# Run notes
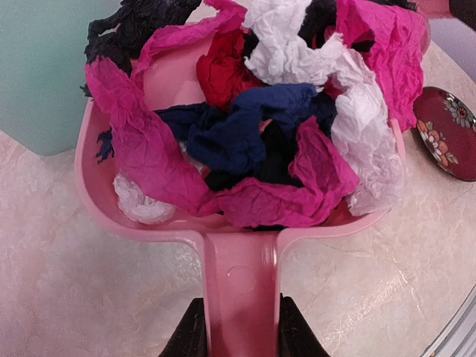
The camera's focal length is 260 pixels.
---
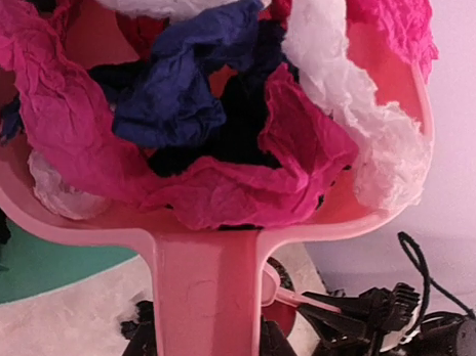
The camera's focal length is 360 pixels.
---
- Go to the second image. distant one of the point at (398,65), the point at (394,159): the point at (398,65)
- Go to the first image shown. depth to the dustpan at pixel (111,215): 9.4 cm
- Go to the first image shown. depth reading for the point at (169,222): 10.0 cm
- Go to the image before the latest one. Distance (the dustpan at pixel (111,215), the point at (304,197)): 7.2 cm
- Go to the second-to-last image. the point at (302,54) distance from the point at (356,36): 2.6 cm
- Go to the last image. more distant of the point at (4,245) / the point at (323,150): the point at (4,245)
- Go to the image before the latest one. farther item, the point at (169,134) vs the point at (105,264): the point at (105,264)
